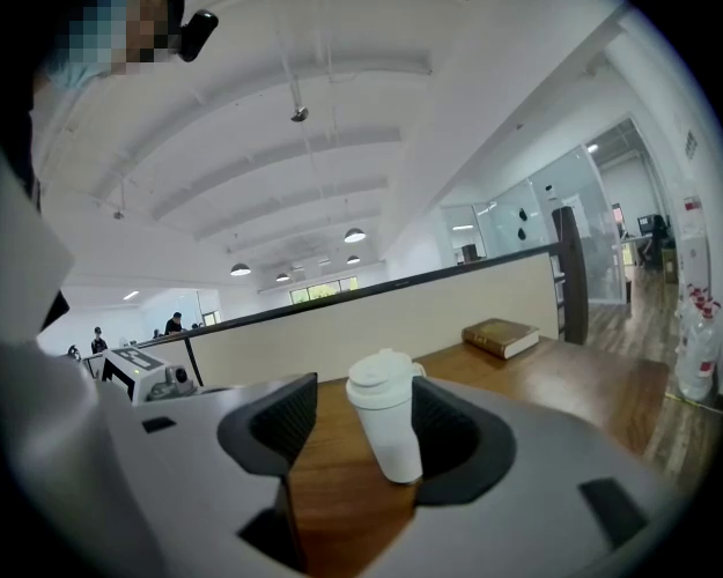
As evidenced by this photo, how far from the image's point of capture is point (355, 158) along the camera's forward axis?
3.033 metres

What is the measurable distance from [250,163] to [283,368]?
3654 millimetres

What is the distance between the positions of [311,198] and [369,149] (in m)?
1.718

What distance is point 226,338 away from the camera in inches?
21.71

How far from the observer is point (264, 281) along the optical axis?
5.700m

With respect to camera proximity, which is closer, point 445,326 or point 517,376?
point 517,376

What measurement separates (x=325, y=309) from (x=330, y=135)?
3.275 m

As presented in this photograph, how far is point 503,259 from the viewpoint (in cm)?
64.6

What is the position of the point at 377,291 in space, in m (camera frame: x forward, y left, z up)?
(0.594, -0.056, -0.010)

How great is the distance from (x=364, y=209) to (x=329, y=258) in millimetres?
2038

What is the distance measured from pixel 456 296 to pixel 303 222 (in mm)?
5017

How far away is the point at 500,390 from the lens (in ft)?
0.948

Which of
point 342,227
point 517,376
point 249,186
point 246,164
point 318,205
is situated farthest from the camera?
point 342,227

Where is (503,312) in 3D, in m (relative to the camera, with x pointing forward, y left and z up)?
(0.615, -0.604, -0.100)

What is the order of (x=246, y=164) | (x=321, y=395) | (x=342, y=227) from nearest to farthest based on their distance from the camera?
(x=321, y=395) < (x=246, y=164) < (x=342, y=227)

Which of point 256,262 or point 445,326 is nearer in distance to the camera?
point 445,326

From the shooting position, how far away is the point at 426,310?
59.6 centimetres

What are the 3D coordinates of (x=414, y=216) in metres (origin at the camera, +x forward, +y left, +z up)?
(3.374, -1.098, 1.500)

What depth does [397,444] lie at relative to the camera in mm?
151

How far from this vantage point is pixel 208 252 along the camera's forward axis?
4.176 m

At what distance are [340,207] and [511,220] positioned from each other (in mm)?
4165

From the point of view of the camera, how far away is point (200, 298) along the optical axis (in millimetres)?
4696

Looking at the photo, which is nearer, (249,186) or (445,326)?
(445,326)
